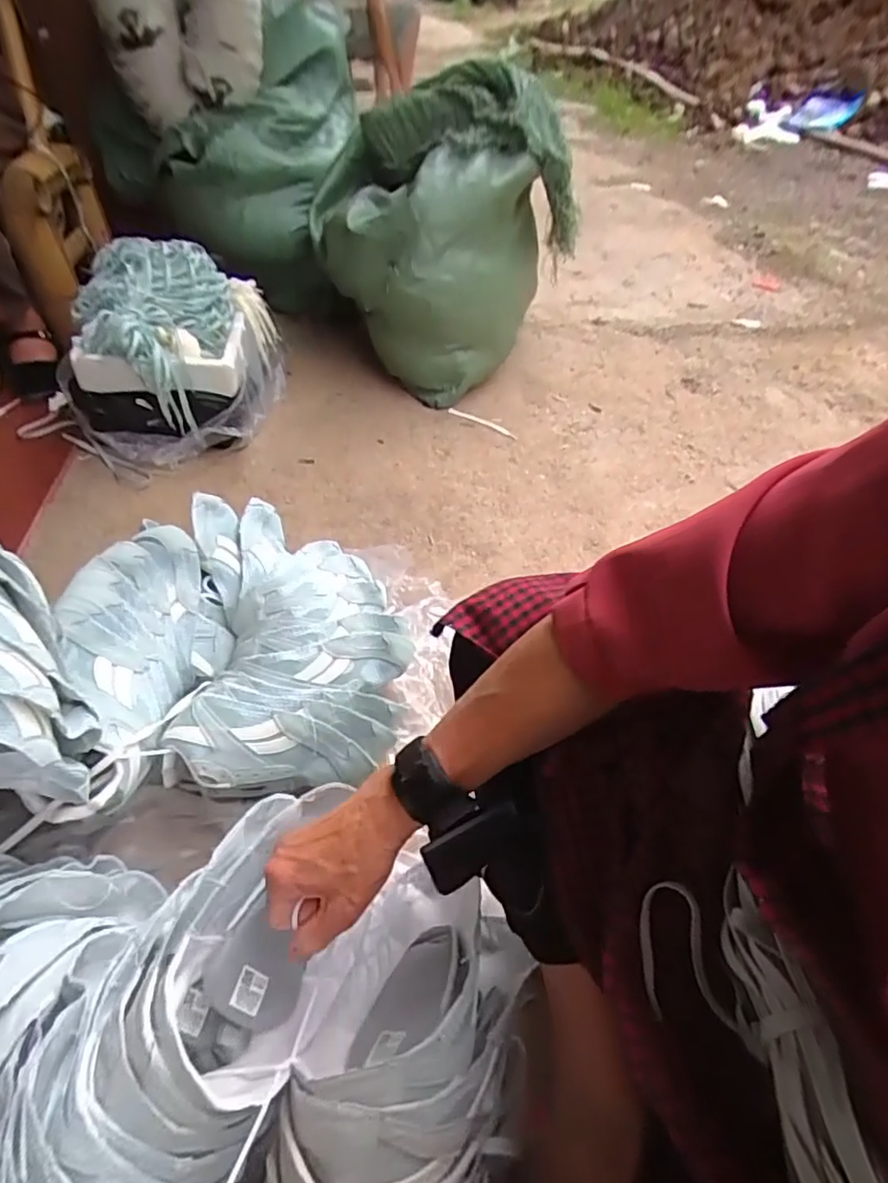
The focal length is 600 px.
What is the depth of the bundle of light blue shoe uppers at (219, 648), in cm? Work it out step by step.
Edges: (61, 645), (412, 645)
Real size ≈ 40.5 cm
Apparent size = 412 - 61 = 351 px
Distance from the camera = focal length × real size / apparent size = 600 × 40.5 / 351 = 69.2 cm
